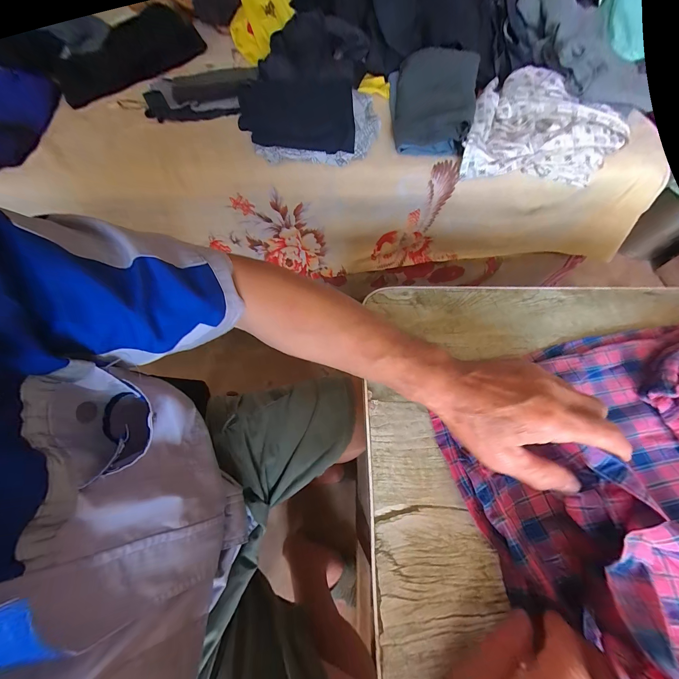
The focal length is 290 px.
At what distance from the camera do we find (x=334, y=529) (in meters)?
0.733

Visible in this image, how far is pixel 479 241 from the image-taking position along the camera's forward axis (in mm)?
686

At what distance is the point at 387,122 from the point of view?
566 mm

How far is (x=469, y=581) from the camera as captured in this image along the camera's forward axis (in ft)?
0.745

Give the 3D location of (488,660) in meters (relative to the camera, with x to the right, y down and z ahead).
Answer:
(0.098, 0.211, 0.188)

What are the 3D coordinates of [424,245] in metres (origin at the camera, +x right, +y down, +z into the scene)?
(0.206, -0.227, 0.694)

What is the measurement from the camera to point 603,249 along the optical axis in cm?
68.1

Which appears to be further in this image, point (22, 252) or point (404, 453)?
point (404, 453)

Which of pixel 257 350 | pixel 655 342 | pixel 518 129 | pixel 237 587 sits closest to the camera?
pixel 655 342

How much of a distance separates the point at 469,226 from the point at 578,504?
58.5cm

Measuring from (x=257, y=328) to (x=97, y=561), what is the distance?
0.694 feet

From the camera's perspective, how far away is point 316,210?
0.595 m

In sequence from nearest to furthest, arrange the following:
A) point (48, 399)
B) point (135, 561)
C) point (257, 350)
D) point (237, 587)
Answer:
point (48, 399)
point (135, 561)
point (237, 587)
point (257, 350)

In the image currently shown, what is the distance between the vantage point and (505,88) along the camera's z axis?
1.867 ft

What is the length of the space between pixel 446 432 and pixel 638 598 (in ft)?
0.493

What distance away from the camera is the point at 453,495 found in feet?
0.831

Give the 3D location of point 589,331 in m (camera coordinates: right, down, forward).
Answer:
(0.285, -0.009, 0.325)

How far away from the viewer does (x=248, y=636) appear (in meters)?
0.353

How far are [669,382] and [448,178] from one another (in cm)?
47.1

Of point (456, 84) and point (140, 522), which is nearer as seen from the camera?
point (140, 522)

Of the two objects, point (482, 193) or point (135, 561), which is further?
point (482, 193)

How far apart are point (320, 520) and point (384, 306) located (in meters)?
0.684

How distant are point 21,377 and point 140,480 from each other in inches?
4.60
